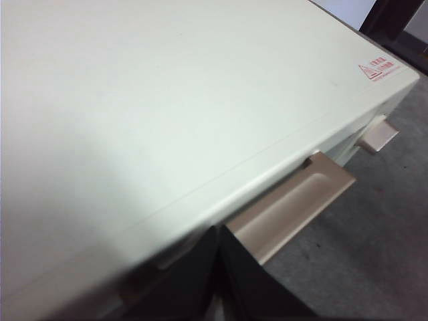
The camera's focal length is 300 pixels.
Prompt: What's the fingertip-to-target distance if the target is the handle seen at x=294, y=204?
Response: 1.9 in

